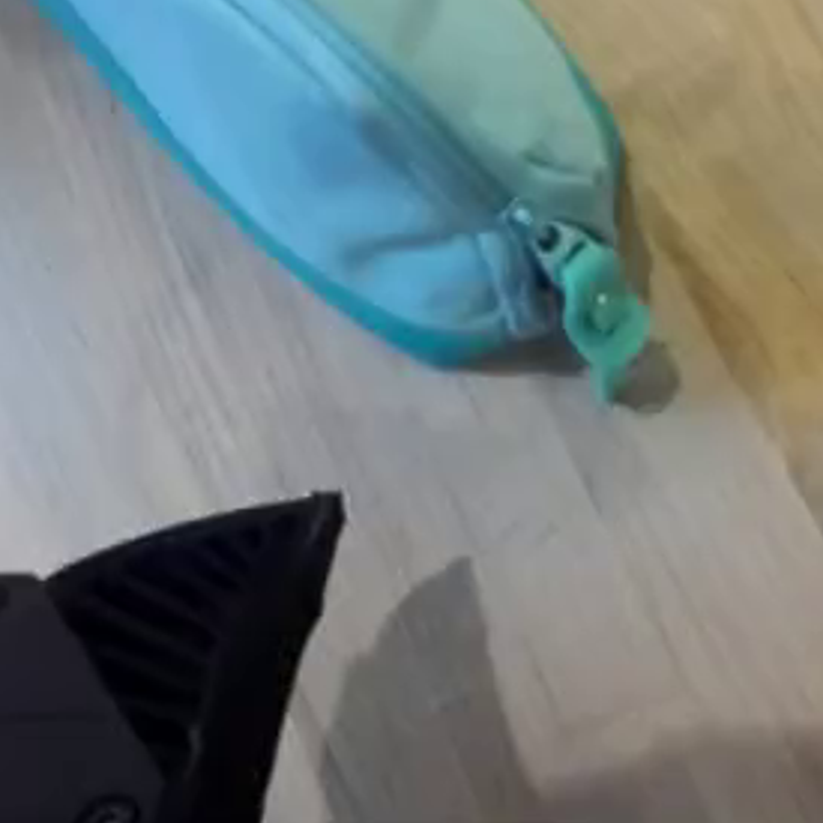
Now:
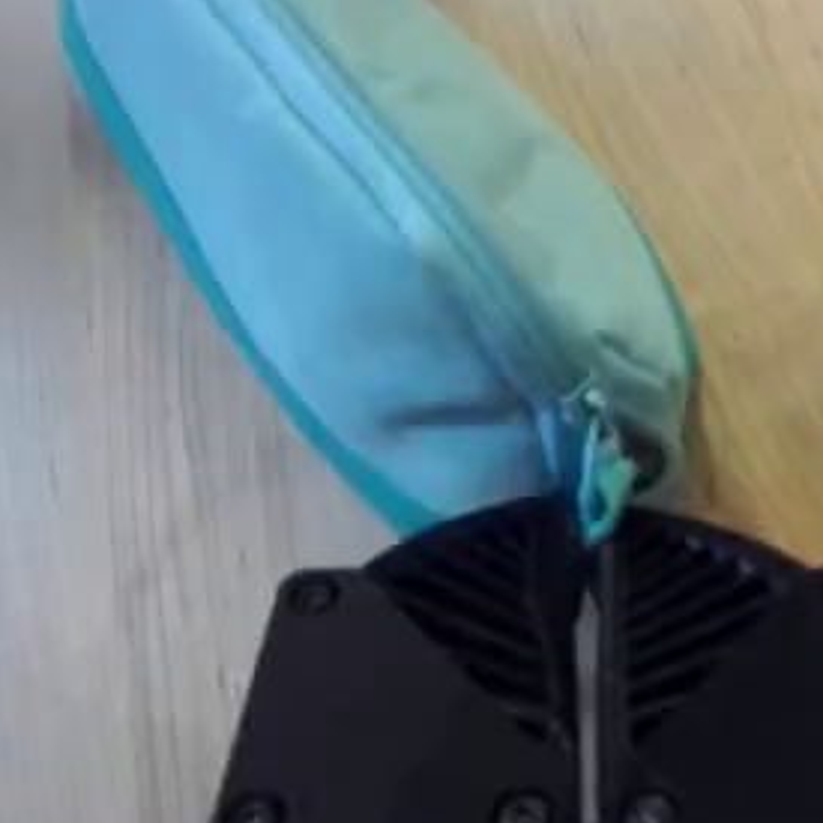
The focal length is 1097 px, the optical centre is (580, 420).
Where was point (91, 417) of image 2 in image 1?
[97, 276]
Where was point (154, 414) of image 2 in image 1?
[153, 263]
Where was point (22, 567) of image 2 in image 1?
[76, 418]
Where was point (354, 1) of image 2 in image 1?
out of view
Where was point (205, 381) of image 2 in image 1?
[191, 225]
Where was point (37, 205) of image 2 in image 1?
out of view
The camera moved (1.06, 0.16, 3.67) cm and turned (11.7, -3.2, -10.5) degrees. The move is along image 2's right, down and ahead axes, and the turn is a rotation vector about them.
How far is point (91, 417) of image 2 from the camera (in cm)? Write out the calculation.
Same point in image 1: (97, 276)
Lens distortion: small
Corrected for the turn = (97, 276) rotated by (-11.7, 3.2, 10.5) degrees = (187, 423)
Shift in x = 187 - 91 = 96 px
Pixels from centre = 187 - 580 = -393 px
Depth = (focal length * move right - pixels from centre * move ahead) / shift = (1097 * 1.06 - (-393) * 3.67) / 96 = (1162.82 - (-1442.31)) / 96 = 2605.13 / 96 = 27.1 cm
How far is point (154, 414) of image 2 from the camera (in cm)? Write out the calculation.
Same point in image 1: (153, 263)
Lens distortion: small
Corrected for the turn = (153, 263) rotated by (-11.7, 3.2, 10.5) degrees = (242, 421)
Shift in x = 242 - 154 = 88 px
Pixels from centre = 242 - 580 = -338 px
Depth = (focal length * move right - pixels from centre * move ahead) / shift = (1097 * 1.06 - (-338) * 3.67) / 88 = (1162.82 - (-1240.46)) / 88 = 2403.28 / 88 = 27.3 cm
